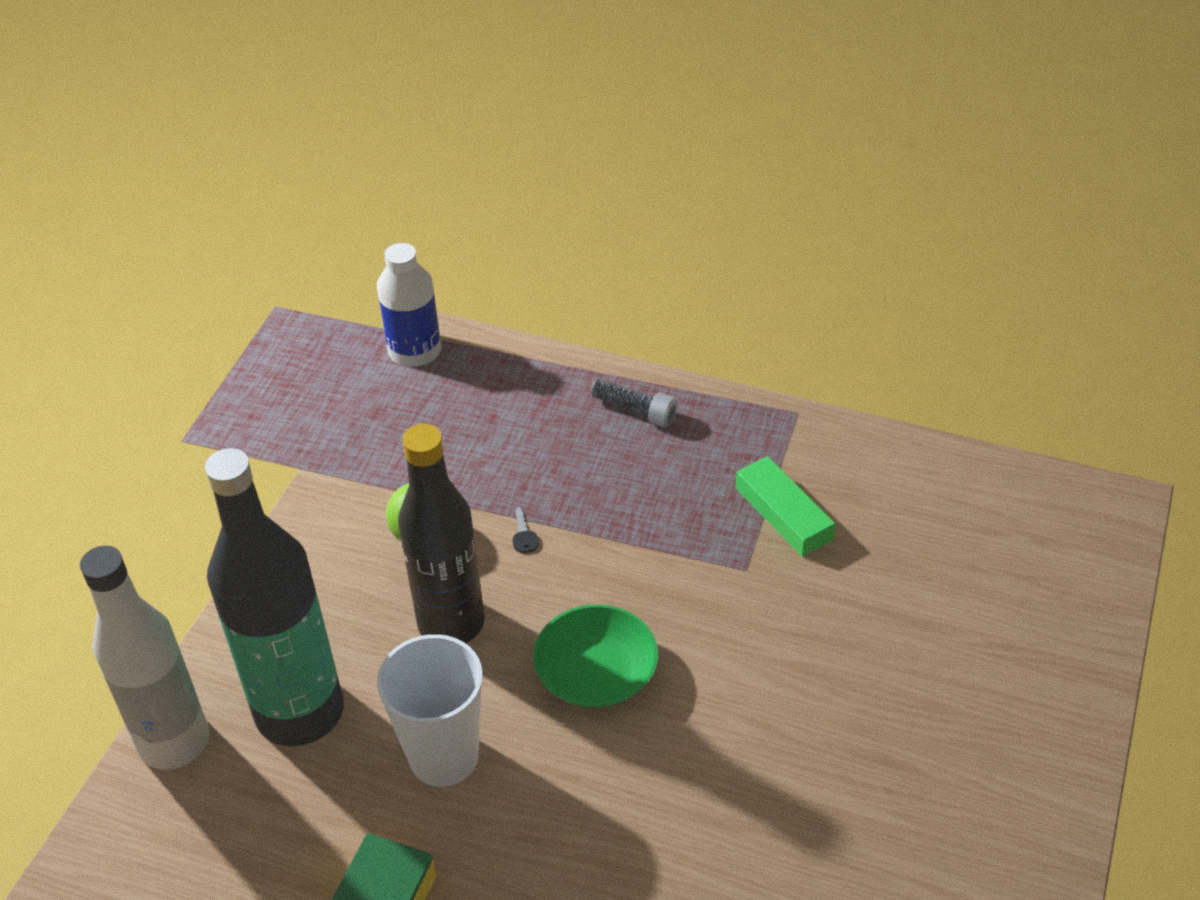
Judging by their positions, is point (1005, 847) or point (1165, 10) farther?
point (1165, 10)

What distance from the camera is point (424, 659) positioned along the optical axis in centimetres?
123.3

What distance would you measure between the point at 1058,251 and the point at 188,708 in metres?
2.37

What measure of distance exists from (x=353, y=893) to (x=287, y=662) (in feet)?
0.60

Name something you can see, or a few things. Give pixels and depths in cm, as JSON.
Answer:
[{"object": "bolt", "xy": [638, 401], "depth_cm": 152.0}, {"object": "key", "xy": [524, 536], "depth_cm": 142.9}]

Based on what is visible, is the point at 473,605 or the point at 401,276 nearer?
the point at 473,605

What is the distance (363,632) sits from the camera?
1.36 meters

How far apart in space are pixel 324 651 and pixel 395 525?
188mm

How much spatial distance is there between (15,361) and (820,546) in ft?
6.88

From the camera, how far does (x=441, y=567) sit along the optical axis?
4.170 feet

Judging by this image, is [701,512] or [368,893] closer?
[368,893]

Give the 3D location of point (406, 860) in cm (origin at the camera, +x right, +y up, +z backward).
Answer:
(-14.6, -30.9, -117.4)

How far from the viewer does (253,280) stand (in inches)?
124.42

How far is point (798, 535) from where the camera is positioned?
1.40 metres

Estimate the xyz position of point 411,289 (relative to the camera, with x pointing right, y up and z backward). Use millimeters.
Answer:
(-185, 158, -1529)

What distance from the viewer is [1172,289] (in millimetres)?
3064

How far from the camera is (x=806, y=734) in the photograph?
1.28m

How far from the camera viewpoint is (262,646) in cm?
118.4
